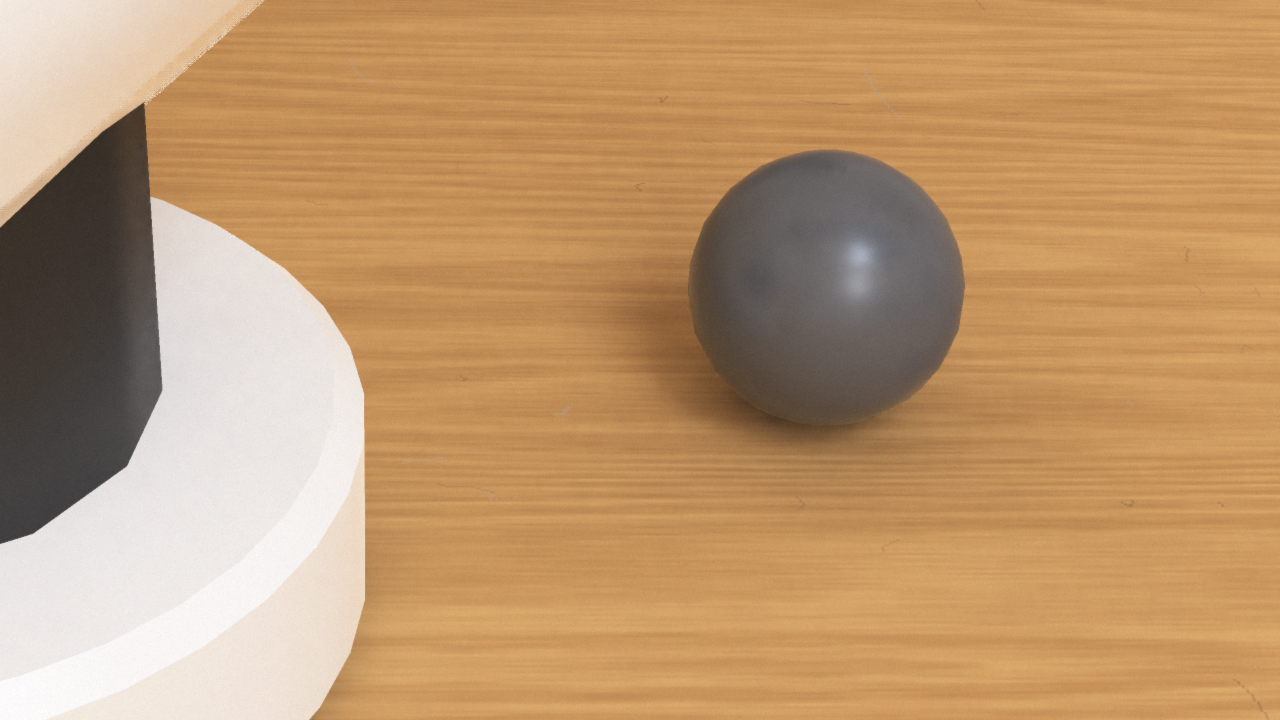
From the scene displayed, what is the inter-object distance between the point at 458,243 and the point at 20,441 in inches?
5.70

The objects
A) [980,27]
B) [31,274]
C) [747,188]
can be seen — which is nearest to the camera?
[31,274]

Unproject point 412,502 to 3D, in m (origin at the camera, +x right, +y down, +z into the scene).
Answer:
(-0.034, 0.021, 0.372)

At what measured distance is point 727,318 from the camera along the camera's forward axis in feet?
1.226

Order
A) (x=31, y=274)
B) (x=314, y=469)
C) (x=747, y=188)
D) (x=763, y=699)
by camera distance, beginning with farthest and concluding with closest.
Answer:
1. (x=747, y=188)
2. (x=763, y=699)
3. (x=314, y=469)
4. (x=31, y=274)

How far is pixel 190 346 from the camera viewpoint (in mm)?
341

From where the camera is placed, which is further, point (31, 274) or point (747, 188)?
point (747, 188)

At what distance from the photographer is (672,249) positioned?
1.427 ft

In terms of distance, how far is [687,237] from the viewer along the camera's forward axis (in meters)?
0.439

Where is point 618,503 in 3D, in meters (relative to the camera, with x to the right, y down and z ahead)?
(-0.003, 0.022, 0.375)

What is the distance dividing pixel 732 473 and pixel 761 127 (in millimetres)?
110

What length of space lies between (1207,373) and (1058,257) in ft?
0.130

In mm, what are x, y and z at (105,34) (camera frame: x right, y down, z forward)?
(-57, -35, 266)

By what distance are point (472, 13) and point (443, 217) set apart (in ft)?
0.262

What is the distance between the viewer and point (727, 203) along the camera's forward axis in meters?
0.380

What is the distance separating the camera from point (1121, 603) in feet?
1.187

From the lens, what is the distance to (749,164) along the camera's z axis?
0.461 metres

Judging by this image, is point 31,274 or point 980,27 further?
point 980,27

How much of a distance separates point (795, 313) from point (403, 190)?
0.105 m

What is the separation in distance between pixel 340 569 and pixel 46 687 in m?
0.050

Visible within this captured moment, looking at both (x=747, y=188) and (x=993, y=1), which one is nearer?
(x=747, y=188)

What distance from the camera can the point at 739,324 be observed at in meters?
0.372

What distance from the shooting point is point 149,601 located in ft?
0.973
